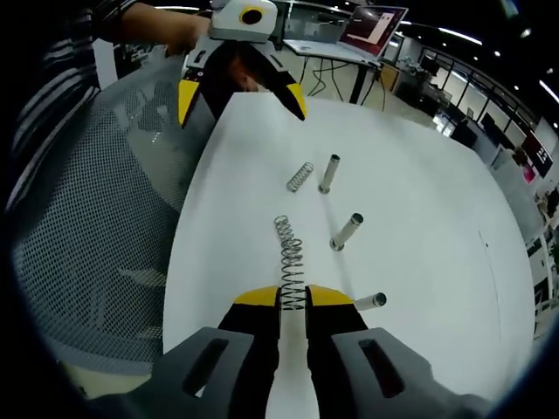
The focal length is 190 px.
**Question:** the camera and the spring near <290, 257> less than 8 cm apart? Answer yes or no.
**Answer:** no

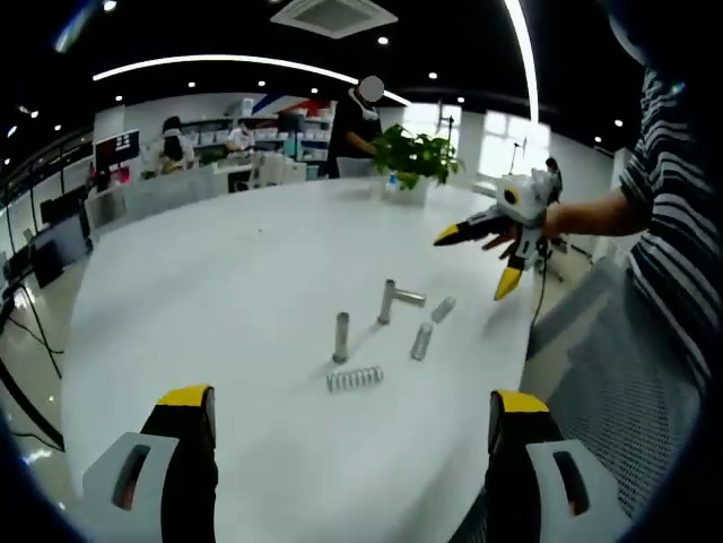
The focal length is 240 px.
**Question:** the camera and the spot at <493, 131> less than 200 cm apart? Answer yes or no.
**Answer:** no

